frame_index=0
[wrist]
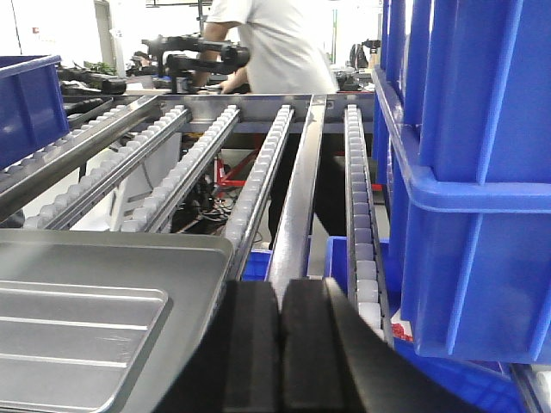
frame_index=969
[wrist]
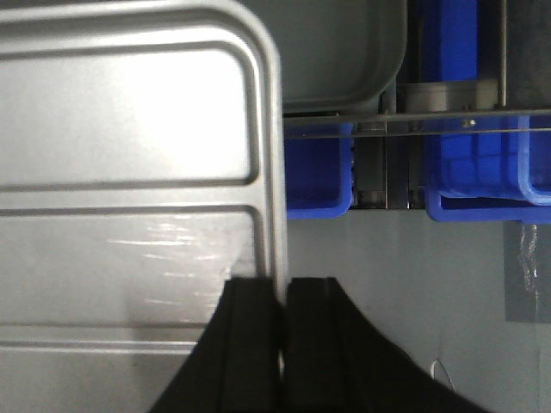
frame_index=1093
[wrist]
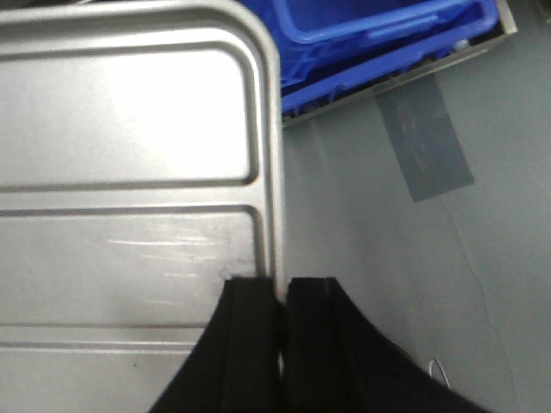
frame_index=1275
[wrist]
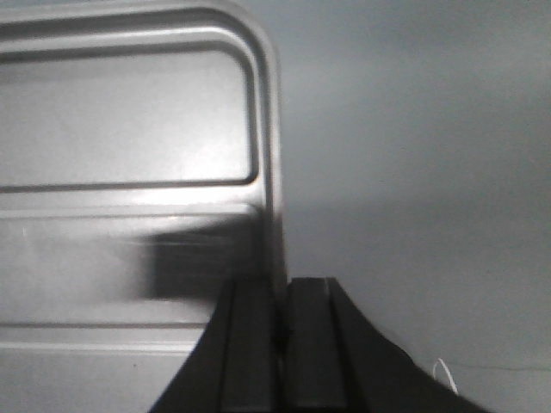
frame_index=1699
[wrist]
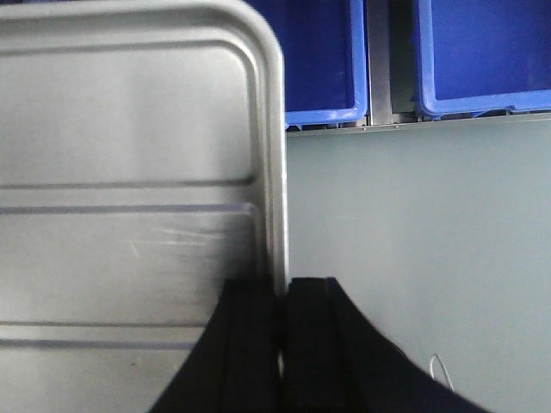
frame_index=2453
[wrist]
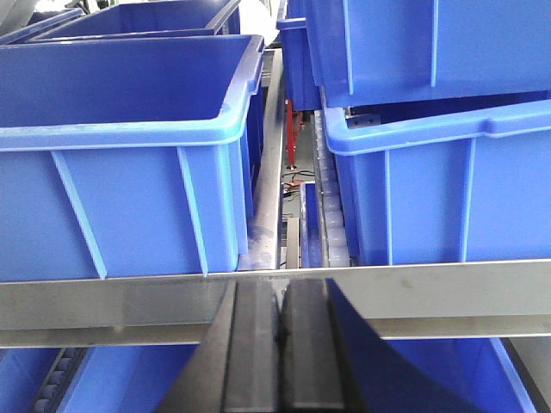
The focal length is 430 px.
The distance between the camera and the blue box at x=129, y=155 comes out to 0.336 m.
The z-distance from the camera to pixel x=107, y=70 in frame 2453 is 0.641 m.
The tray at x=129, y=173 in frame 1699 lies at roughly 0.116 m from the camera.
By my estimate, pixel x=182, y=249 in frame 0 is 0.484 m from the camera.
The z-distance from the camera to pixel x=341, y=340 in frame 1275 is 0.087 m.
